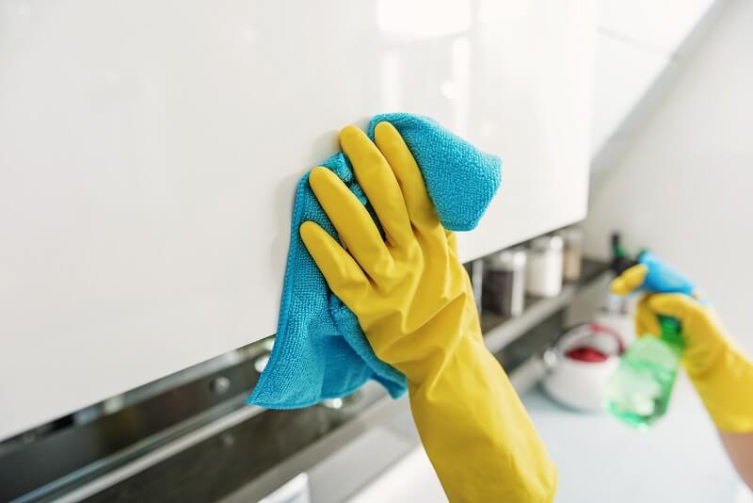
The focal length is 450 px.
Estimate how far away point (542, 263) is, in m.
1.15
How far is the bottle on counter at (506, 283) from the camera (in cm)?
103.3
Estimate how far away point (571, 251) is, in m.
1.26
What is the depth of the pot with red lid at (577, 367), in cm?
115.0
